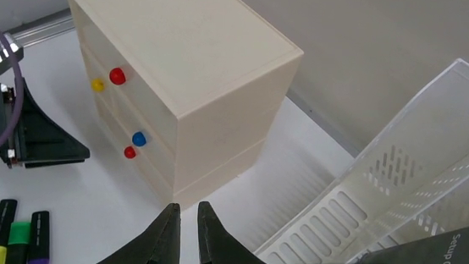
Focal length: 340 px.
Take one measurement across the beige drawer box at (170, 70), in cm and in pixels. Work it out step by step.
Physical span ≈ 23.4 cm
Opposite edges: (110, 110), (257, 14)
Span in pixels = √((257 − 110)² + (110 − 14)²) = 176 px
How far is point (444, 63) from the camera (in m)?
0.43
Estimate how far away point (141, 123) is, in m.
0.40
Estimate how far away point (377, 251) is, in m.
0.47
